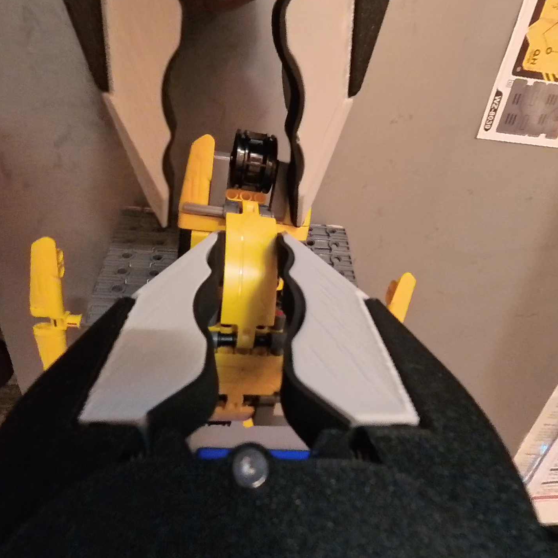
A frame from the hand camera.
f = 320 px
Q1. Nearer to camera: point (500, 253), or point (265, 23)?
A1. point (265, 23)

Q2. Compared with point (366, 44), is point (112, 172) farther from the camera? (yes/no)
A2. Yes.

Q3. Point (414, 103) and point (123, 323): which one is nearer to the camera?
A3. point (123, 323)

